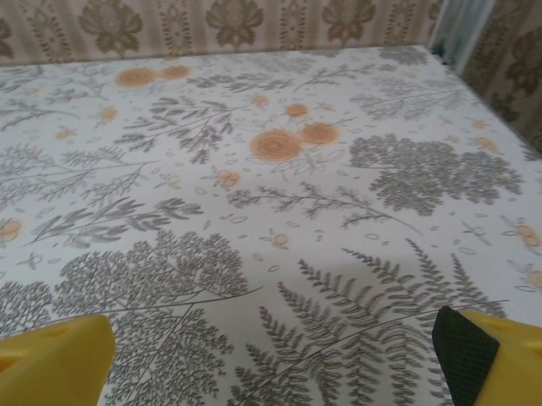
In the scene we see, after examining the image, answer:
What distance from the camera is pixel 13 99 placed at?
30.9 cm

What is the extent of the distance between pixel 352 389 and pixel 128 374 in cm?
10.7

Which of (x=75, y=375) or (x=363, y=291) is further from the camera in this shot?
(x=363, y=291)

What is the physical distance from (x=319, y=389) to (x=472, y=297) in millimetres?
103

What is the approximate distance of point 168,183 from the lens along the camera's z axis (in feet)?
0.794

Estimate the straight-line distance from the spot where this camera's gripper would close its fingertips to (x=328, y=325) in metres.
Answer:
0.091

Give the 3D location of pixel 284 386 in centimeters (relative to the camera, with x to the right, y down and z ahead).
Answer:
(0.5, 8.7, 15.5)

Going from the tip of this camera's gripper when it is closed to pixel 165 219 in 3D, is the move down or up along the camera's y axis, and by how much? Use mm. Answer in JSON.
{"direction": "up", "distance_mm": 24}

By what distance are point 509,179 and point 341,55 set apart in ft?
0.748

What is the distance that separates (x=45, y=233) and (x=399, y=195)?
0.790ft

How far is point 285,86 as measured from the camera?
33.4 centimetres

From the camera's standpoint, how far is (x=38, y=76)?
33.7 cm

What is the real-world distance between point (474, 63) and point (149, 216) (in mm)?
438

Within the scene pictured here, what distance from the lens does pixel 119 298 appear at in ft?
0.599

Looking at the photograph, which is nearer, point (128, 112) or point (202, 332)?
point (202, 332)

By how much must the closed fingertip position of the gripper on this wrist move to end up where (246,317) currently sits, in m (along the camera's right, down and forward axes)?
(-0.015, 0.026, 0.084)

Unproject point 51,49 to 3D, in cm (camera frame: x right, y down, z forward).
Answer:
(-25.8, -17.8, 37.9)

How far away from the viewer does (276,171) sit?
0.253m

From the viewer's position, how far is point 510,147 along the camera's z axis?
278 mm

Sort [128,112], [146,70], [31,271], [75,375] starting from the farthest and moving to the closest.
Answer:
[146,70] → [128,112] → [31,271] → [75,375]

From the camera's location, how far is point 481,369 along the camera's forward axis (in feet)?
0.246

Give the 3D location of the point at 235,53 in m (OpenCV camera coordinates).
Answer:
(-0.047, -0.188, 0.415)

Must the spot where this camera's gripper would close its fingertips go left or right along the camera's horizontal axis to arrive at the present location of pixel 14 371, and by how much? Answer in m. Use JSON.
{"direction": "left", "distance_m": 0.050}

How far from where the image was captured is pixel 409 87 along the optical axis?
34.0 cm

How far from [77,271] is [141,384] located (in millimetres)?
80

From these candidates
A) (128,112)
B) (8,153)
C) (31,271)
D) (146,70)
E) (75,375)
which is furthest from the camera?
(146,70)

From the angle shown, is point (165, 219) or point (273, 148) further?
point (273, 148)
